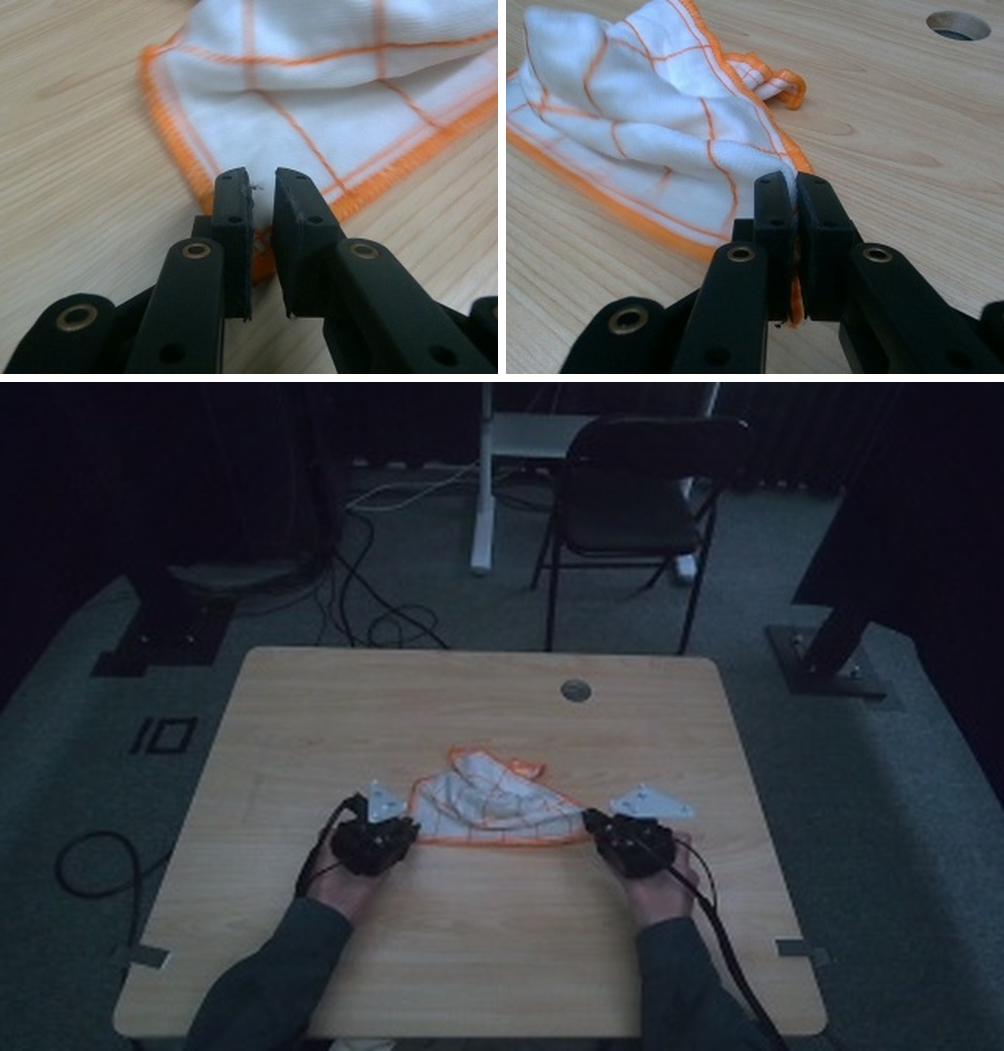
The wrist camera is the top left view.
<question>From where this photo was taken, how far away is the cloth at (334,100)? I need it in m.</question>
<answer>It's 0.130 m away.</answer>
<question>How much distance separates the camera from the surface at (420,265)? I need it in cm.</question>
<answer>11.0 cm.</answer>
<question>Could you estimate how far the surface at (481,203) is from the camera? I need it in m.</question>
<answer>The camera is 0.121 m from the surface at (481,203).</answer>
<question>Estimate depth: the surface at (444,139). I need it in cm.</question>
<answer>Estimated at 13.3 cm.</answer>
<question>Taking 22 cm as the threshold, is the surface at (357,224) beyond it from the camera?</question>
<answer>no</answer>
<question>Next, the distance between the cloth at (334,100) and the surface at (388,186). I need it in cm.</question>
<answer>About 3.7 cm.</answer>
